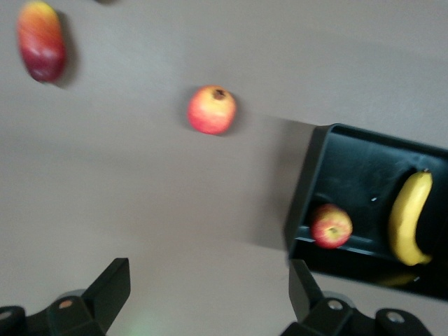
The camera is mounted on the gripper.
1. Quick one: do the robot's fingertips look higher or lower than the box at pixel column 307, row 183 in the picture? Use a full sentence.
The robot's fingertips are lower in the picture.
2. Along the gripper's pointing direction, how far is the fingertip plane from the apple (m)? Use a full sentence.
Looking down the gripper's axis, the fingertips are behind the apple by 0.290m.
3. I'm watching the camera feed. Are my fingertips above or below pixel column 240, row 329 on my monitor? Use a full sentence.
In the photo, the fingertips are above pixel column 240, row 329.
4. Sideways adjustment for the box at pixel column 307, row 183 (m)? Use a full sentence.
The sideways correction needed to align the end effector with the box is 0.139m right.
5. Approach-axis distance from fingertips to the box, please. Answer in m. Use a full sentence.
The box lies ahead of the gripper tips, along the gripper axis, by 0.269m.
